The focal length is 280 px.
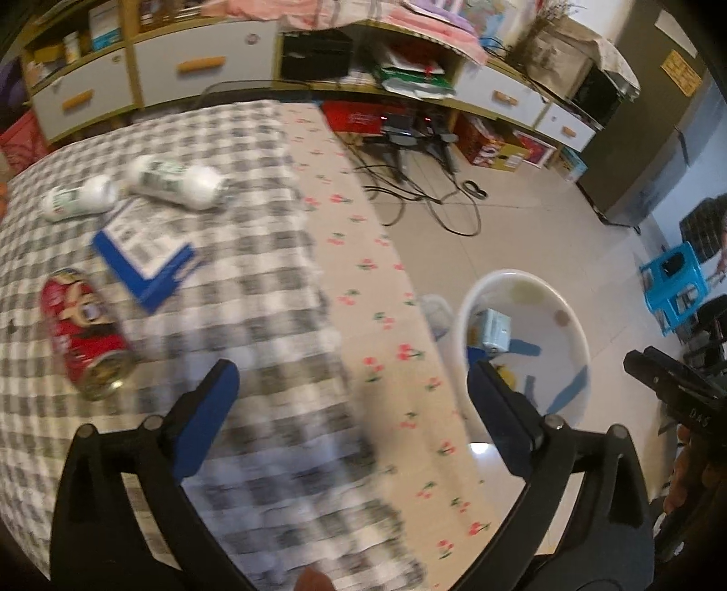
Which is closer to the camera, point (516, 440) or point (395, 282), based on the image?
point (516, 440)

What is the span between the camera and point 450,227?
0.71 m

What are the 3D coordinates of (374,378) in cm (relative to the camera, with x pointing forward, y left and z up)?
(17.9, -1.5, -6.2)

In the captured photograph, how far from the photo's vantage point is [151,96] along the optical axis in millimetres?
451

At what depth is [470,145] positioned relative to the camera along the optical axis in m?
0.89

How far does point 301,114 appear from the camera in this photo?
0.32 m

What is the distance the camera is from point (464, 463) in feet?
0.51

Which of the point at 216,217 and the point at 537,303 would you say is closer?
the point at 216,217

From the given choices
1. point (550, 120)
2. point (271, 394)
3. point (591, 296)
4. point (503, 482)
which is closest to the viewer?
point (271, 394)

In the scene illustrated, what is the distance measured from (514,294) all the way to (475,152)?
0.83 m

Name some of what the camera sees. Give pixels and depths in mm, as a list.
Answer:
- table (254, 291): 185 mm

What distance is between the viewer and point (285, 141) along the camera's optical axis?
27.2 centimetres

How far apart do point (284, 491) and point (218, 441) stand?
0.05m

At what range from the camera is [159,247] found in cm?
15.8

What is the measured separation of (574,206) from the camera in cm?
103.8

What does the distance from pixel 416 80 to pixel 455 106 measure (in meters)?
0.19

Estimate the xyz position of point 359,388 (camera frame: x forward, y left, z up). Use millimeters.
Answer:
(173, -5, -66)

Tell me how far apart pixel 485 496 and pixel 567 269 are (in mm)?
938
